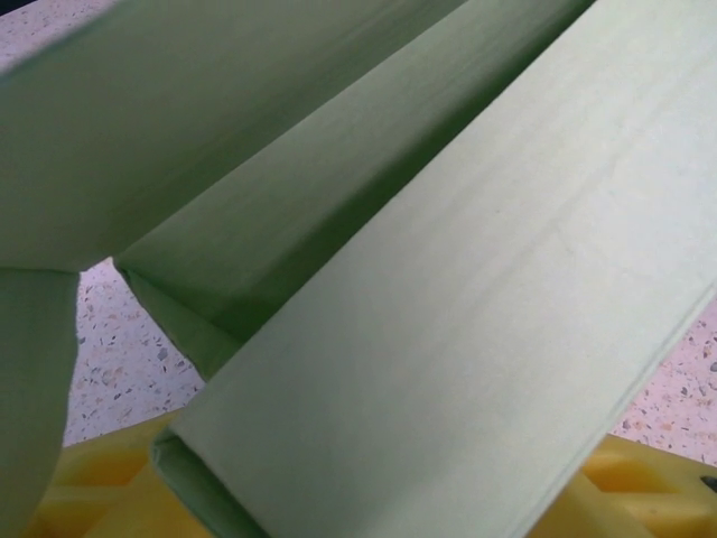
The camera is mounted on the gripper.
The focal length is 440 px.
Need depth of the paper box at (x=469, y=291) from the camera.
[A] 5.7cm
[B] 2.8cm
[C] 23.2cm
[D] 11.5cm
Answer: [A]
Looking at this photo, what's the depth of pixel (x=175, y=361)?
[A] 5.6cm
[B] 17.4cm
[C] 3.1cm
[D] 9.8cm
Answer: [B]
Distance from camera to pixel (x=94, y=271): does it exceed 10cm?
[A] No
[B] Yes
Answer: [B]
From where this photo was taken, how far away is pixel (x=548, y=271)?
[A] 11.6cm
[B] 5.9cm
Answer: [B]
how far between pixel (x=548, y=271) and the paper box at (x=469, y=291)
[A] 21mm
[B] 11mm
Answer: [B]
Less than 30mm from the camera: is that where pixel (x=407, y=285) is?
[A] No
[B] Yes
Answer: [A]
